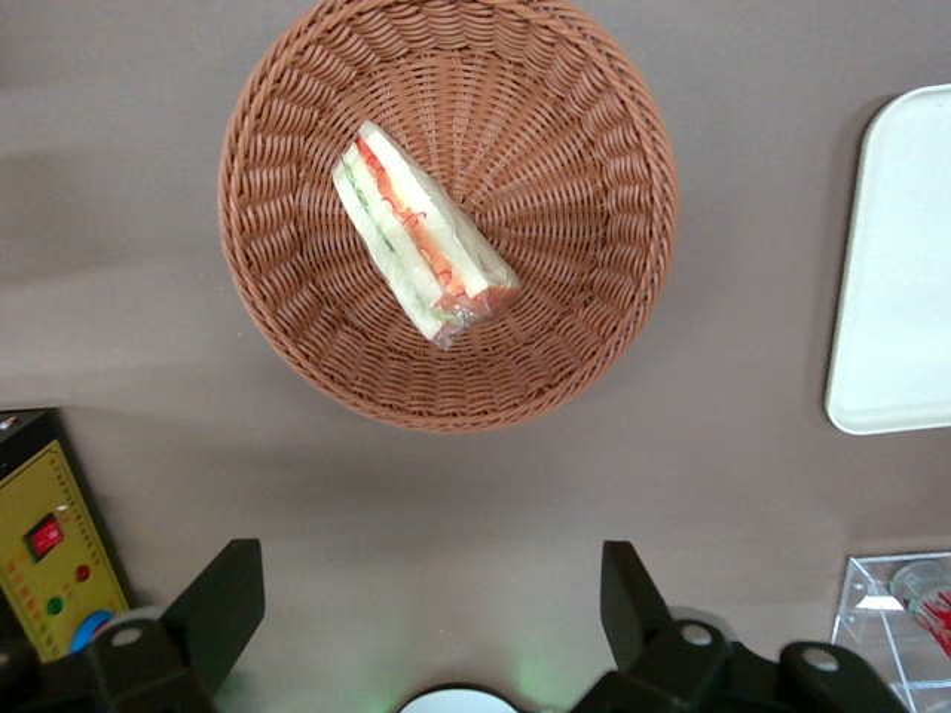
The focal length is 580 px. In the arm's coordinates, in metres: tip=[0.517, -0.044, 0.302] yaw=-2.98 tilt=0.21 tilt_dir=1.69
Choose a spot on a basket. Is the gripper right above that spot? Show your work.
Basket: pixel (596, 318)
Going straight down, the gripper lands at: (464, 288)
Offset right in the image: about 0.095 m
Offset up in the image: about -0.014 m
Image right, in the arm's axes = (cos(yaw), sin(yaw)) = (cos(-2.98), sin(-2.98)) = (-0.987, -0.161)
Image up, in the arm's axes = (-sin(yaw), cos(yaw)) = (0.161, -0.987)
Move = offset right * image right + offset up * image up = 0.095 * (-0.987, -0.161) + (-0.014) * (0.161, -0.987) = (-0.096, -0.001) m
Target = tip + move = (0.517, -0.044) + (-0.096, -0.001) = (0.421, -0.045) m
Length of the move = sqrt((-0.096)^2 + (-0.001)^2) = 0.096 m
Lined up (within 0.02 m)? 0.096 >= 0.02, so no
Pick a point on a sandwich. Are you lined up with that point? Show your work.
Sandwich: pixel (424, 248)
Going straight down, the gripper lands at: (464, 288)
Offset right in the image: about -0.019 m
Offset up in the image: about 0.050 m
Image right, in the arm's axes = (cos(yaw), sin(yaw)) = (cos(-2.98), sin(-2.98)) = (-0.987, -0.161)
Image up, in the arm's axes = (-sin(yaw), cos(yaw)) = (0.161, -0.987)
Move = offset right * image right + offset up * image up = -0.019 * (-0.987, -0.161) + 0.050 * (0.161, -0.987) = (0.027, -0.046) m
Target = tip + move = (0.517, -0.044) + (0.027, -0.046) = (0.544, -0.090) m
Length of the move = sqrt(0.027^2 + (-0.046)^2) = 0.053 m
Lined up (within 0.02 m)? 0.053 >= 0.02, so no
